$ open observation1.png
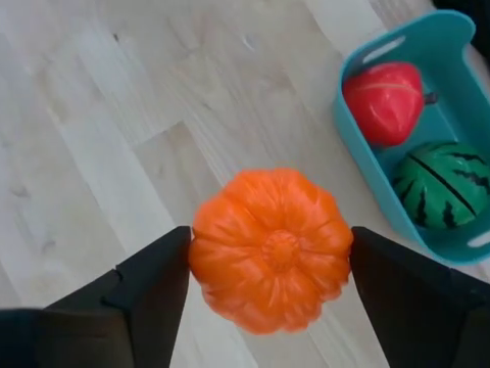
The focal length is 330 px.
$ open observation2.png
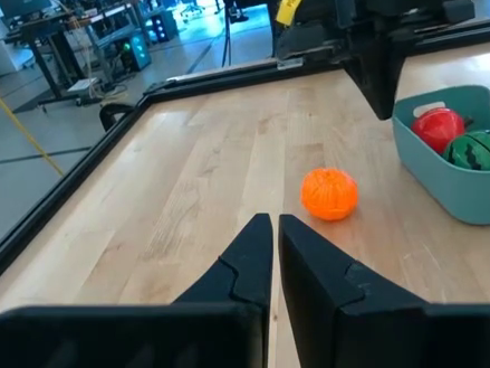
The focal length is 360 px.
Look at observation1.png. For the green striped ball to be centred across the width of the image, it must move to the left.
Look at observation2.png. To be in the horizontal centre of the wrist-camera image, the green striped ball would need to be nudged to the left.
